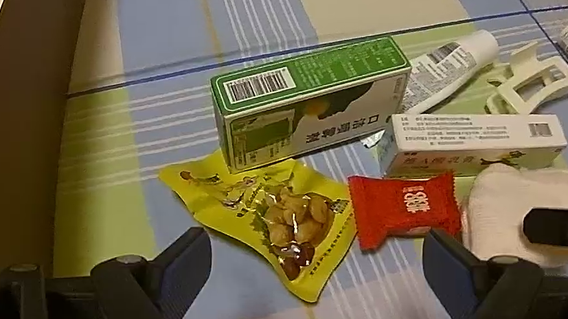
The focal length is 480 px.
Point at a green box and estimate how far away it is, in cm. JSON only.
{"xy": [311, 96], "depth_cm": 25.1}
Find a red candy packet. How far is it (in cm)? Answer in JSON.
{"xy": [406, 210], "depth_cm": 25.9}
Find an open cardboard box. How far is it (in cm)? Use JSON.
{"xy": [27, 19], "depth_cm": 20.7}
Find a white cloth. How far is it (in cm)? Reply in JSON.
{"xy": [518, 195], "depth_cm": 24.8}
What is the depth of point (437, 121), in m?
0.28
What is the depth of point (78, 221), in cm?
24.5
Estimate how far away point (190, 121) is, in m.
0.29
